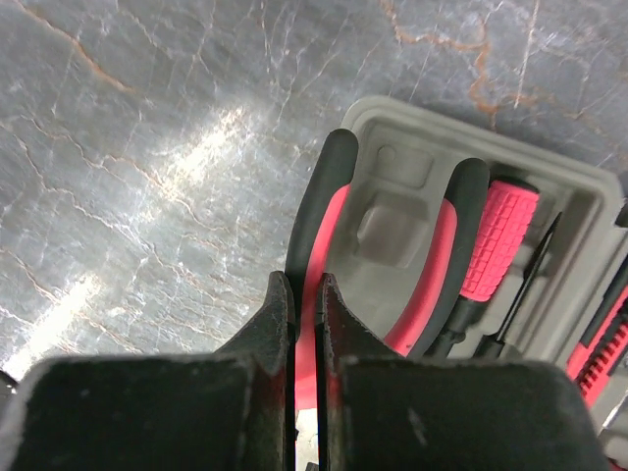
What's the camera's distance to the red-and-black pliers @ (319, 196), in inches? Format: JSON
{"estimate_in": 5.1}
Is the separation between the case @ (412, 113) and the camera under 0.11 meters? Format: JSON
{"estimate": false}
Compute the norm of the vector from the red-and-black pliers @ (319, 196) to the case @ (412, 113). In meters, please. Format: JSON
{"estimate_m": 0.059}
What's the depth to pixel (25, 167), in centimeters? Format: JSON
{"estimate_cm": 19.6}
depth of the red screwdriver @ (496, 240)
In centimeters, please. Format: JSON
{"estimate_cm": 16.4}
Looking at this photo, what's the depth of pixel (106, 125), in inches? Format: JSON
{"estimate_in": 7.4}
